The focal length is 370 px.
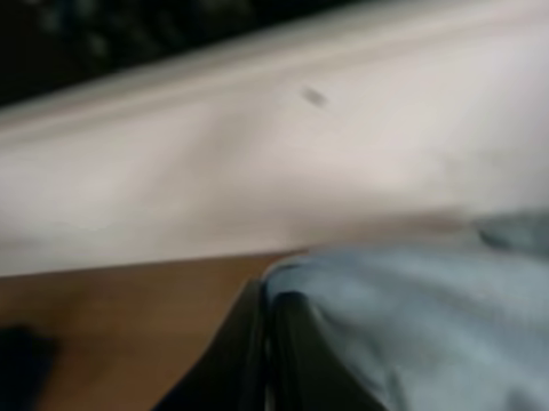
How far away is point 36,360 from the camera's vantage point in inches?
27.83

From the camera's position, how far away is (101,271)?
0.817 m

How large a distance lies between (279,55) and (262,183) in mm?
210

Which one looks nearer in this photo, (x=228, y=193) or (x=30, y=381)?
(x=228, y=193)

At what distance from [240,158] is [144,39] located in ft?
0.636

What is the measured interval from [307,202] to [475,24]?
1.066ft

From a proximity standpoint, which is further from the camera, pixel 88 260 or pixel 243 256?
pixel 88 260

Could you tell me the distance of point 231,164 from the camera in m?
0.529

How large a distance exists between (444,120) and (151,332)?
0.600 metres

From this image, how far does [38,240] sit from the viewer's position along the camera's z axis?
2.463 ft

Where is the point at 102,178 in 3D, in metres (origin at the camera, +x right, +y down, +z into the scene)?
(-0.269, -0.042, 0.573)

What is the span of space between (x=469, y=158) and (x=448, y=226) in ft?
0.546

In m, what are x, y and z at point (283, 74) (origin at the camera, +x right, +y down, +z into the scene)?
(0.009, -0.143, 0.405)

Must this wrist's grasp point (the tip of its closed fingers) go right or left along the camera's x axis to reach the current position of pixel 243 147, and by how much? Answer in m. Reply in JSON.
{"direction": "left", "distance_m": 0.041}

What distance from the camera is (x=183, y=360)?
2.091 ft

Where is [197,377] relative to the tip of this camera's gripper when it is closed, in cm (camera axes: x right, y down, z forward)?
(-1.0, -0.8, -3.7)

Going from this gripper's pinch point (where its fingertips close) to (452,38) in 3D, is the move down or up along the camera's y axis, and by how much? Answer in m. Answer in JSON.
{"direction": "up", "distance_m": 0.196}

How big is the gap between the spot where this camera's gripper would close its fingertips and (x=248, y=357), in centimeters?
2.9

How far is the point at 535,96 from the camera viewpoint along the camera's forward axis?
403 millimetres

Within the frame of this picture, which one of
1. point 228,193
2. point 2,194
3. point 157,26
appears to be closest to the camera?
point 157,26

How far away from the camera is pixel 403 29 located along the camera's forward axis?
357 mm

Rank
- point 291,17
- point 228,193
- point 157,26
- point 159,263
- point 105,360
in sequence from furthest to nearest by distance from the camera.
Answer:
1. point 159,263
2. point 105,360
3. point 228,193
4. point 157,26
5. point 291,17

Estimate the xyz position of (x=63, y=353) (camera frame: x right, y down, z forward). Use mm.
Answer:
(-416, 292, 719)

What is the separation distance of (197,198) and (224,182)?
0.217ft

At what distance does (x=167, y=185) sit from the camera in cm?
57.6

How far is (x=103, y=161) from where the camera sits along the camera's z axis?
541 millimetres

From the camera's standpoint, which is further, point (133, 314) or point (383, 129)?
point (133, 314)
